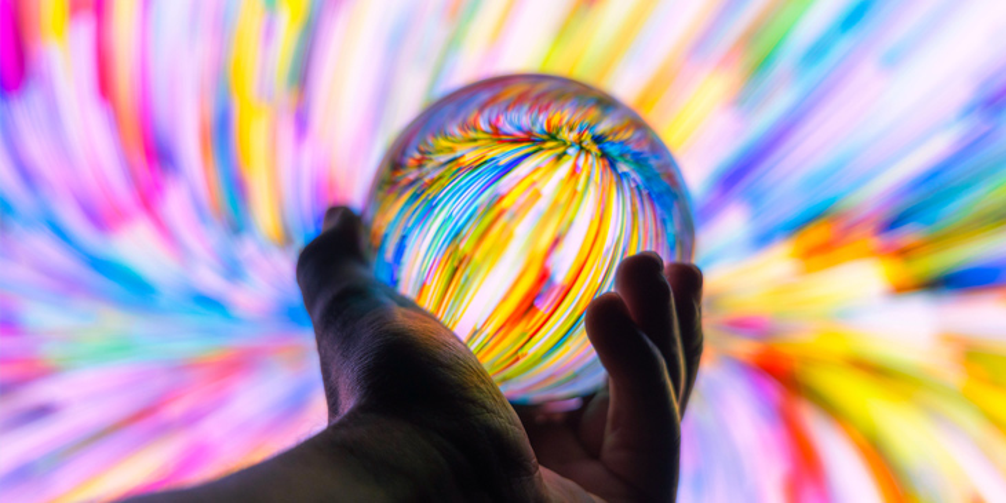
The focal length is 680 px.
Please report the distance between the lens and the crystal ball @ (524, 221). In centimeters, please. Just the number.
16.7
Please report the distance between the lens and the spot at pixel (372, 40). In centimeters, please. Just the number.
22.4
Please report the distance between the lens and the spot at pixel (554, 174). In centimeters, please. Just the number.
16.6
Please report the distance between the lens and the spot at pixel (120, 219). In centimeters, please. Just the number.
22.5
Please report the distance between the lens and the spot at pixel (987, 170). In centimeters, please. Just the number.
21.3
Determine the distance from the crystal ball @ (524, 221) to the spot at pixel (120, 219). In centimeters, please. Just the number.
14.4
